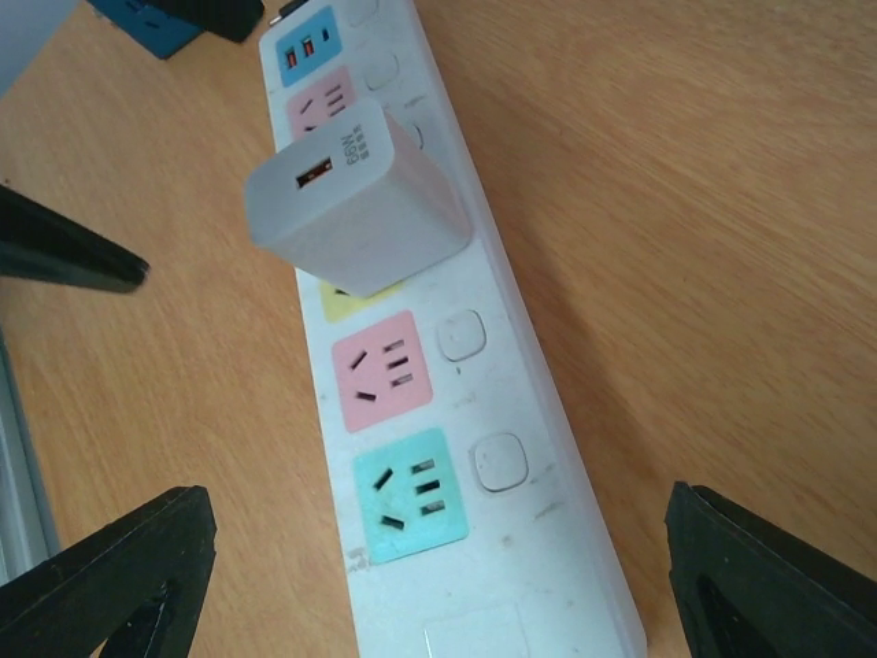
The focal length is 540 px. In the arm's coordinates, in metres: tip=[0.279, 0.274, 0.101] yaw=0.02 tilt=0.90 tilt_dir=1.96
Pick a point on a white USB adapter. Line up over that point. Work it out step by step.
White USB adapter: pixel (351, 204)
Spot straight below the gripper: (528, 521)
Offset right in the image ~ -0.029 m
Offset up in the image ~ 0.079 m
Image right, in the arm's axes = (cos(yaw), sin(yaw)) = (cos(0.02), sin(0.02)) = (1.000, 0.020)
Image up, in the arm's axes = (-sin(yaw), cos(yaw)) = (-0.020, 1.000)
Move = offset right * image right + offset up * image up = -0.029 * (1.000, 0.020) + 0.079 * (-0.020, 1.000) = (-0.031, 0.078) m
Target = tip + move = (0.279, 0.274) + (-0.031, 0.078) = (0.248, 0.352) m
Distance to move = sqrt((-0.031)**2 + 0.078**2) = 0.084 m
Lined up already (within 0.02 m)? 0.084 >= 0.02, so no
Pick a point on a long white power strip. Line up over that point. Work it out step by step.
Long white power strip: pixel (476, 547)
Spot straight below the gripper: (528, 521)
Offset right in the image ~ -0.015 m
Offset up in the image ~ -0.007 m
Image right, in the arm's axes = (cos(yaw), sin(yaw)) = (cos(0.02), sin(0.02)) = (1.000, 0.020)
Image up, in the arm's axes = (-sin(yaw), cos(yaw)) = (-0.020, 1.000)
Move = offset right * image right + offset up * image up = -0.015 * (1.000, 0.020) + (-0.007) * (-0.020, 1.000) = (-0.015, -0.007) m
Target = tip + move = (0.279, 0.274) + (-0.015, -0.007) = (0.264, 0.267) m
Distance to move = sqrt((-0.015)**2 + (-0.007)**2) = 0.017 m
Lined up already (within 0.02 m)? 0.017 < 0.02, so yes
